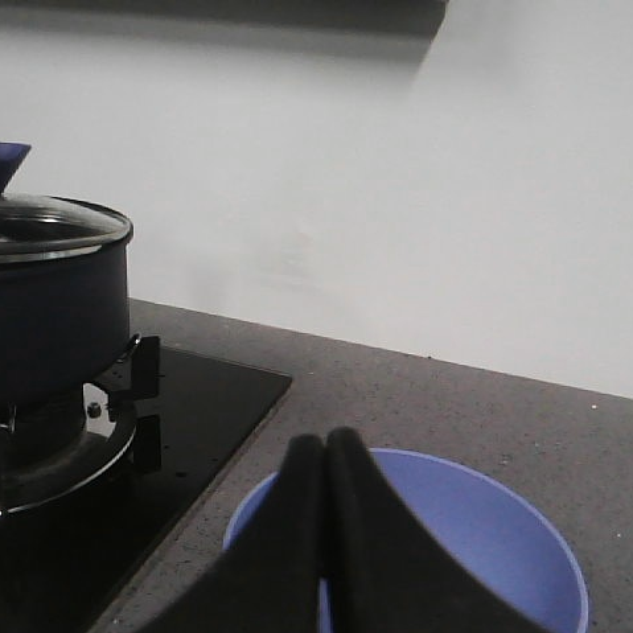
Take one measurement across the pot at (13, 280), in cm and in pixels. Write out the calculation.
Real size ≈ 15.0 cm
Edge pixels: (16, 144), (16, 405)
Size in the image = 405 - 144 = 261 px
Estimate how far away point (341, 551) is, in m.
0.08
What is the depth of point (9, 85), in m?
0.67
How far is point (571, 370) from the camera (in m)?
0.59
